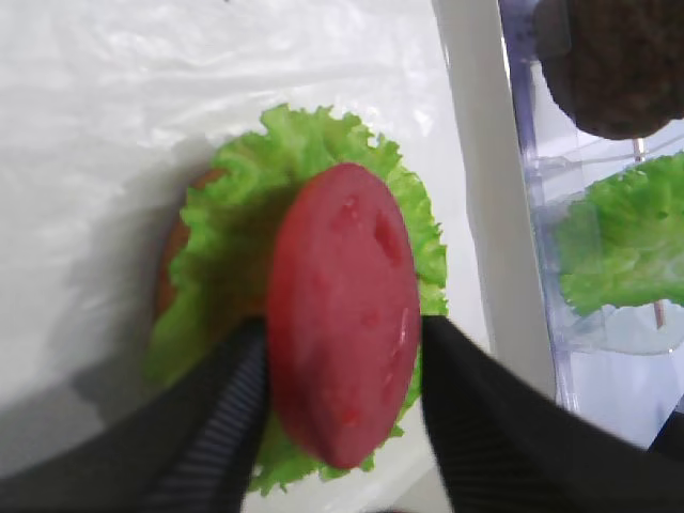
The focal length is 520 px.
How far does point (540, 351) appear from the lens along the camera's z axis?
0.255m

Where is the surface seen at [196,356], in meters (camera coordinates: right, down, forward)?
(-0.036, 0.031, 0.130)

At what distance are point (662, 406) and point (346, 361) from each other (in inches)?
16.65

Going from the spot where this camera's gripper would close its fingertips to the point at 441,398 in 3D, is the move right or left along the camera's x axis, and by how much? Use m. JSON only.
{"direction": "right", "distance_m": 0.018}

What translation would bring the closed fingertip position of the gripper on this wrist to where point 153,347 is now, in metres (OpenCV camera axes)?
(-0.047, 0.000, 0.006)

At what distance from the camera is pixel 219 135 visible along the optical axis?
0.532ft

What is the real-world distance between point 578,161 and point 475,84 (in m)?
0.080

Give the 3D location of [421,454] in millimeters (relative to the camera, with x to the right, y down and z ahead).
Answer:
(33, 93, 221)

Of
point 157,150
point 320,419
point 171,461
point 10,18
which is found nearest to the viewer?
point 171,461

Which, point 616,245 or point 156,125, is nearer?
point 156,125

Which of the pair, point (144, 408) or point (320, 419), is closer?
point (144, 408)

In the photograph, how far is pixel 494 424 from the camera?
0.073 meters

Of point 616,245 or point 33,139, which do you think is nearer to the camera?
point 33,139

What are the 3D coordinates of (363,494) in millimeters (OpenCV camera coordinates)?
(8, 99, 199)

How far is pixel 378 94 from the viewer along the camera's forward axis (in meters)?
0.209

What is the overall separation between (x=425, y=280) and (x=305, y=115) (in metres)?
0.080

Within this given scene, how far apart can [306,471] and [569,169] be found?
209 mm

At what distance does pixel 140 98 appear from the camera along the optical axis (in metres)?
0.147

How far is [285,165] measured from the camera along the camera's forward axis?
0.150 m

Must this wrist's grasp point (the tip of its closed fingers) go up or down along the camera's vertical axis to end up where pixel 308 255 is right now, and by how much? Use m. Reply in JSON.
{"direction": "up", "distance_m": 0.023}

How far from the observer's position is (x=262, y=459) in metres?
0.144

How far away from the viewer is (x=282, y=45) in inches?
7.05

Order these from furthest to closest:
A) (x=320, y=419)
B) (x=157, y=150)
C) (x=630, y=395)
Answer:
(x=630, y=395), (x=157, y=150), (x=320, y=419)

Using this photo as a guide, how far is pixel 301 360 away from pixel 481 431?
39 mm

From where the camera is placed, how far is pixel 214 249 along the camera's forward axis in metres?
0.131

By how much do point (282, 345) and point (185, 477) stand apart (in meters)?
0.043

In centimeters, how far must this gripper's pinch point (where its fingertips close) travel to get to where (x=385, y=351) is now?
1.3
